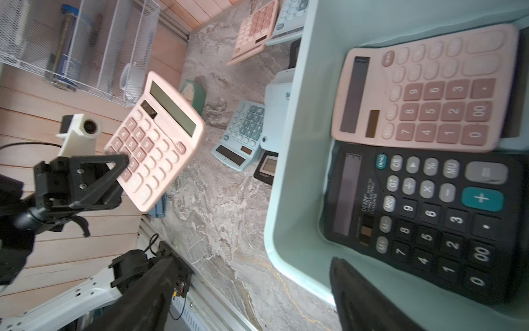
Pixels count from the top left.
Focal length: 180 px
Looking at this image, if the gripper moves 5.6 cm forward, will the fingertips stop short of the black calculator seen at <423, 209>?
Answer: yes
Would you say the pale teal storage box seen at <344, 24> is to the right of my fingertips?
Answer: yes
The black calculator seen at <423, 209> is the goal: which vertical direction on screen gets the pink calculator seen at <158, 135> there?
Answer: down
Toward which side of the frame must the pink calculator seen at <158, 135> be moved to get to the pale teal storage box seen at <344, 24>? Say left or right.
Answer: right
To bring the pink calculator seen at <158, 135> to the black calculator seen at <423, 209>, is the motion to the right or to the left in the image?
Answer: right
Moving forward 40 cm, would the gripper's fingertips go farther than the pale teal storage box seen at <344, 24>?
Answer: yes
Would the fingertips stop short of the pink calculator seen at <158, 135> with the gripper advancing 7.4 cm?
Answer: yes
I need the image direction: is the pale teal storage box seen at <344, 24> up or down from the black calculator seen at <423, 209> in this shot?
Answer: up
